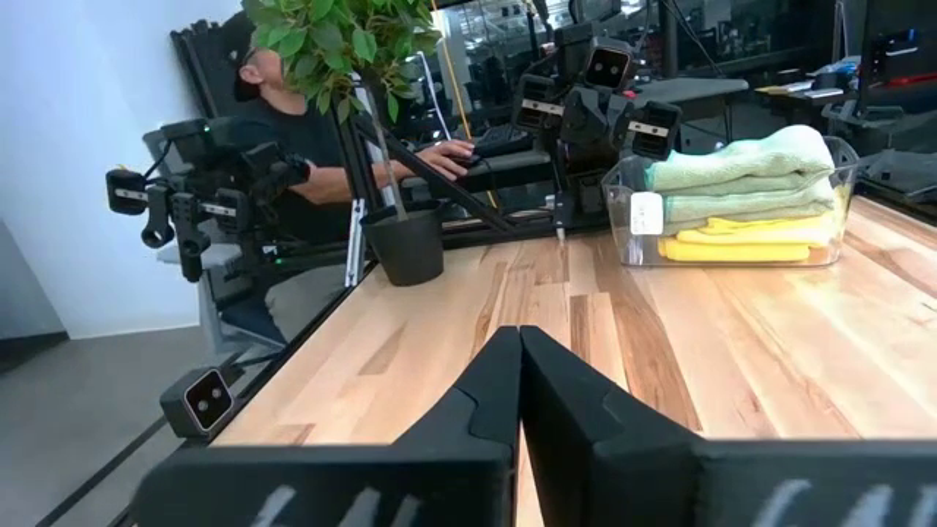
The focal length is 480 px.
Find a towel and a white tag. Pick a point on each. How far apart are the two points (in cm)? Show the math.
Towel: pixel (788, 154), depth ≈ 49.9 cm
White tag: pixel (646, 199), depth ≈ 54.7 cm
Offset in the image plane ≈ 14.0 cm
Depth offset = 54.7 - 49.9 = 4.8 cm
Straight-line distance = √(offset in the image plane² + depth offset²) = √(14.0² + 4.8²) = 14.8 cm
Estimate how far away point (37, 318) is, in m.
2.779
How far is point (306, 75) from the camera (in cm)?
57.9
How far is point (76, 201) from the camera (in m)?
2.408
